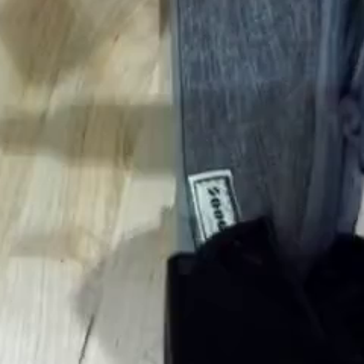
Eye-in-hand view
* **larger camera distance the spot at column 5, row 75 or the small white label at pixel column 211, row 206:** The spot at column 5, row 75
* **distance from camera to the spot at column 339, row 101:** 7.6 in
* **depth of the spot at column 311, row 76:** 7.7 in
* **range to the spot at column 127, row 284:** 10.3 in
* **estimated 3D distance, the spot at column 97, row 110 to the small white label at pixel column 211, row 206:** 3.5 in
